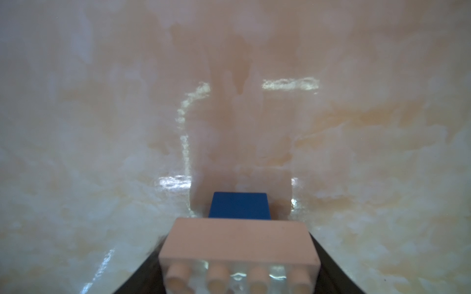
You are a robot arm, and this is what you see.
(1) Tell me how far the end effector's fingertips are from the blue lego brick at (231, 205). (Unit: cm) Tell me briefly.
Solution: From the fingertips, the distance to the blue lego brick at (231, 205) comes to 2.0 centimeters.
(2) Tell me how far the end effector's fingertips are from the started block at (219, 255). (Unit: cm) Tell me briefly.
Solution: From the fingertips, the distance to the started block at (219, 255) comes to 3.8 centimeters.
